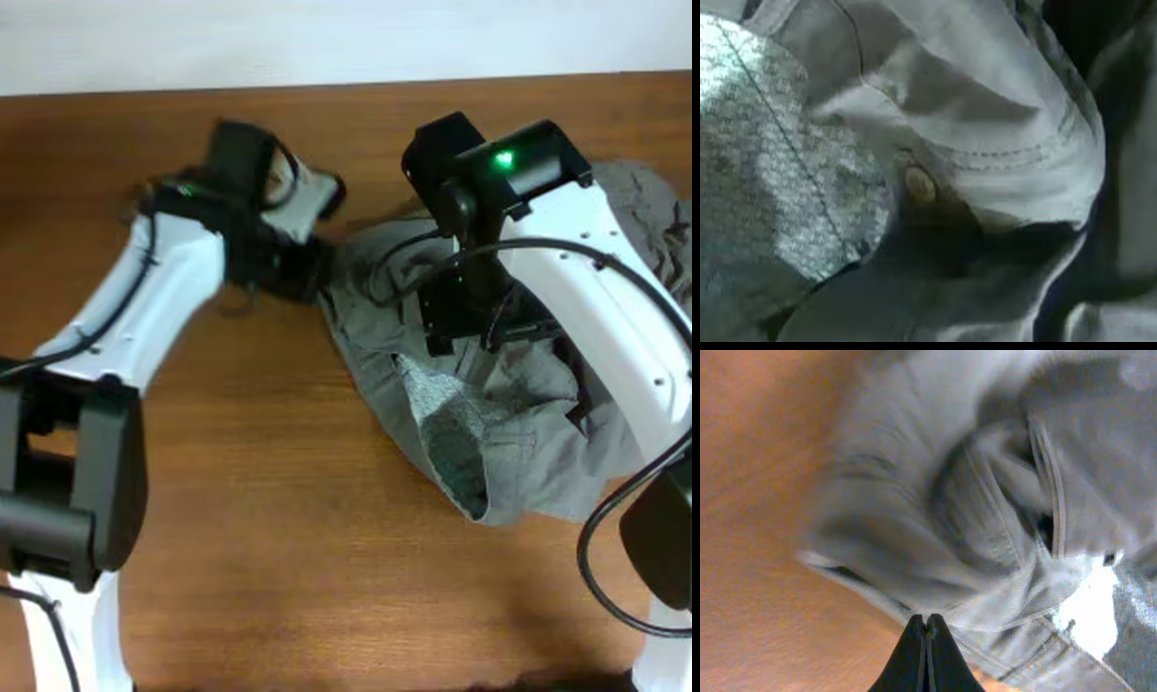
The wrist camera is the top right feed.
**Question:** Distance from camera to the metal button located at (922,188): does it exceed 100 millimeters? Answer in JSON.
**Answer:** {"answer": true}

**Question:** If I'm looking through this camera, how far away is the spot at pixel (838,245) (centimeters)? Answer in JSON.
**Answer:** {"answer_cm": 24.8}

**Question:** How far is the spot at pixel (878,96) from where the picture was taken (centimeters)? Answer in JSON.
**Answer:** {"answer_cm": 19.2}

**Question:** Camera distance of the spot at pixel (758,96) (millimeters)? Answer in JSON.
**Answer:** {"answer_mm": 218}

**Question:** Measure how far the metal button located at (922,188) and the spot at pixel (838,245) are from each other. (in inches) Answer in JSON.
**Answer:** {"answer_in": 1.9}

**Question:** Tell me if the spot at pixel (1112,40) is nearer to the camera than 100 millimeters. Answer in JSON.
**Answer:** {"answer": false}

